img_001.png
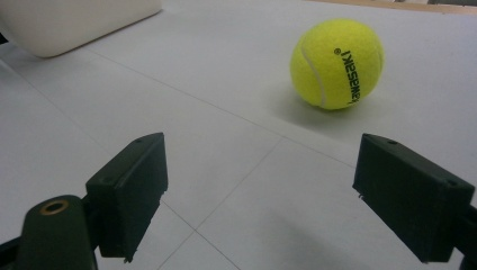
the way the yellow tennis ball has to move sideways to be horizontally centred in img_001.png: left.
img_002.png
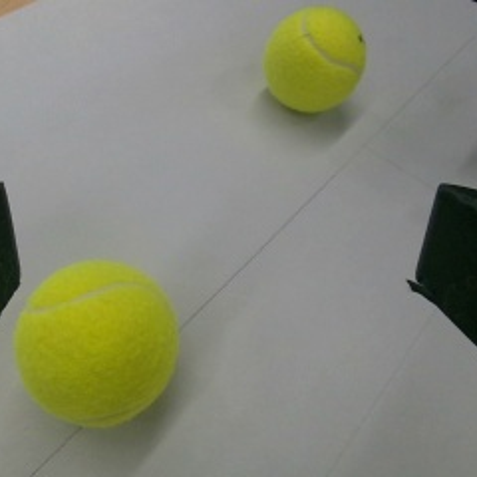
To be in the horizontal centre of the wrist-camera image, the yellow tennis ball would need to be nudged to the right.
